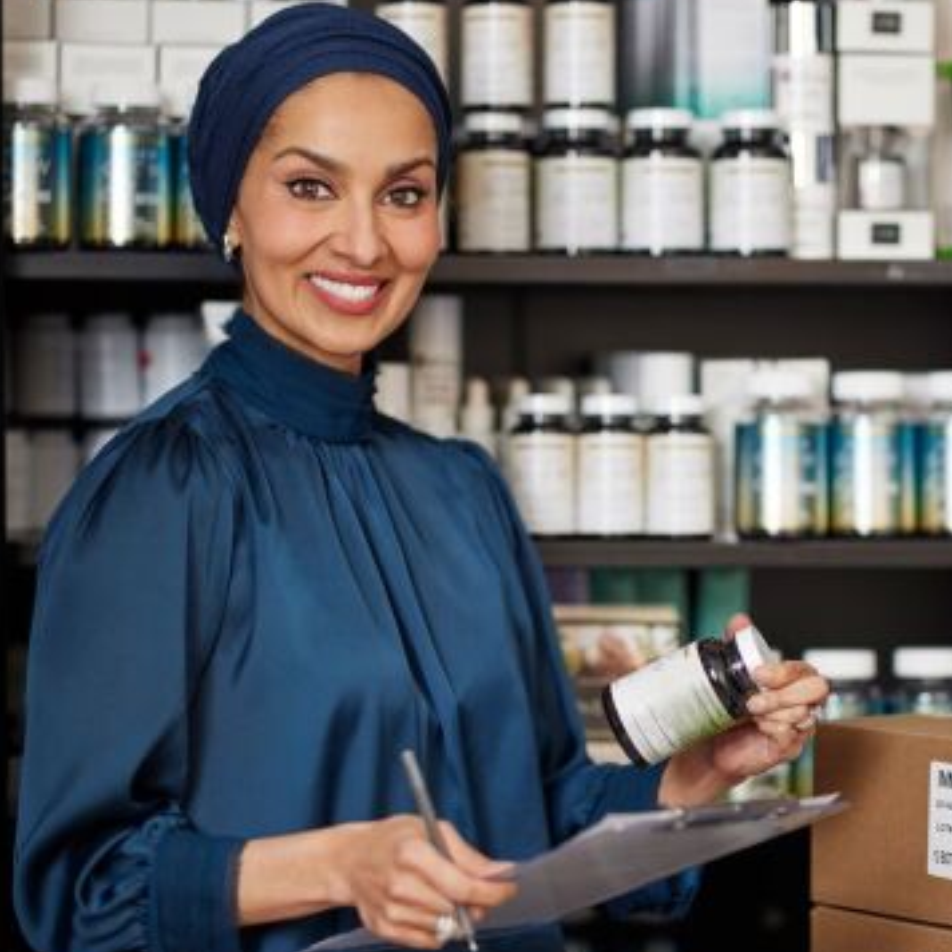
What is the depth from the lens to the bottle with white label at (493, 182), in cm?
319.5
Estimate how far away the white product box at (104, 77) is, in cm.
313.3
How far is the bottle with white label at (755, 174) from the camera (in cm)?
320.9
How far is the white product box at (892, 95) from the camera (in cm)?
324.4
